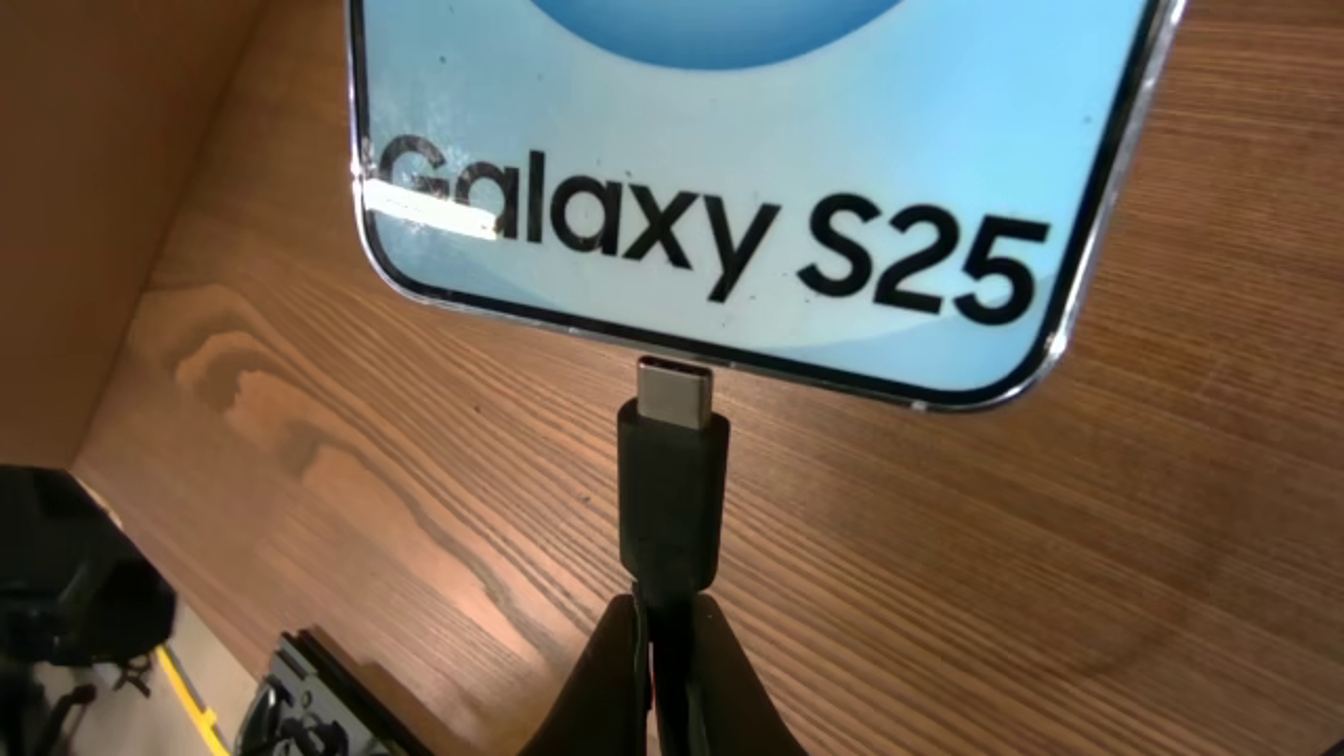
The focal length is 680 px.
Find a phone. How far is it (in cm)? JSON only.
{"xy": [759, 127], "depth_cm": 5.9}
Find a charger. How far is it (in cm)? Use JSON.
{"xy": [673, 473], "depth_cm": 8.4}
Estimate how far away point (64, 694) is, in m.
1.87
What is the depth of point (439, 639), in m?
0.42
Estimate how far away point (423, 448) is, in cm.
45.9
